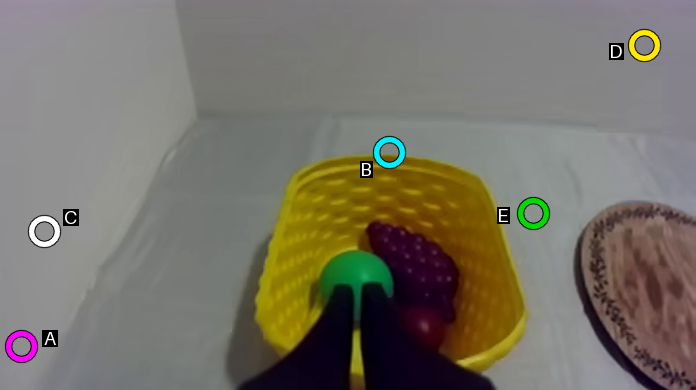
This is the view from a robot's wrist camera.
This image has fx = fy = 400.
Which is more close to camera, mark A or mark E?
mark A

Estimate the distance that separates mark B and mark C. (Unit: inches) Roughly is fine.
19

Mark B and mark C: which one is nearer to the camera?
mark C

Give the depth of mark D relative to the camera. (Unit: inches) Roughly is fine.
22

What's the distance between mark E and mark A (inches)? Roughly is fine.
24

